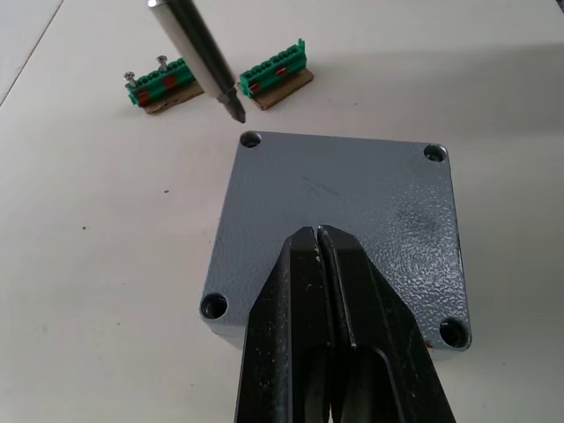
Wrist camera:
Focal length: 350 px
depth to pixel (x=169, y=114) (mm) ... 220
more distant: pixel (x=90, y=386) or pixel (x=294, y=248) ... pixel (x=90, y=386)
depth difference (pixel (x=53, y=48) farther than pixel (x=396, y=151)) (mm) ... 136
pixel (x=201, y=100) camera depth (mm) ... 225
3D distance between pixel (x=169, y=114) and pixel (x=53, y=48) (mm) ... 126
